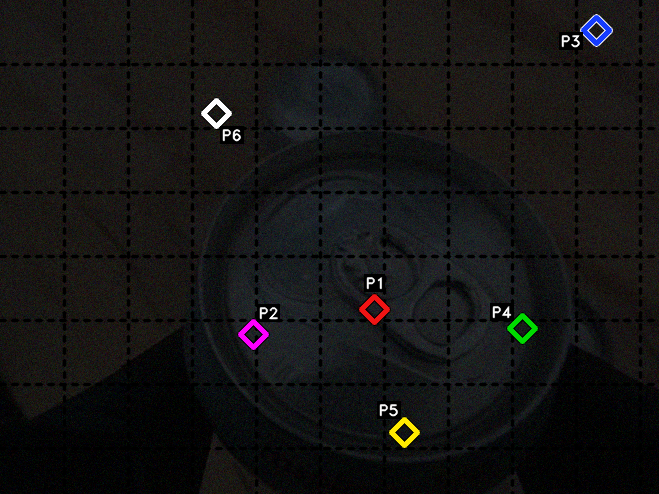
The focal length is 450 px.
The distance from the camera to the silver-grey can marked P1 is sixty-seven millimetres.
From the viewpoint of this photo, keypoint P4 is seventy-two millimetres away.
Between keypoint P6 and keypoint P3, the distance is two hundred ninety-nine millimetres.
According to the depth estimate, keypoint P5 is sixty-one millimetres from the camera.
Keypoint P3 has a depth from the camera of three hundred forty-seven millimetres.
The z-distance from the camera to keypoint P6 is three hundred fifty-eight millimetres.
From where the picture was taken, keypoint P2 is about sixty-five millimetres away.
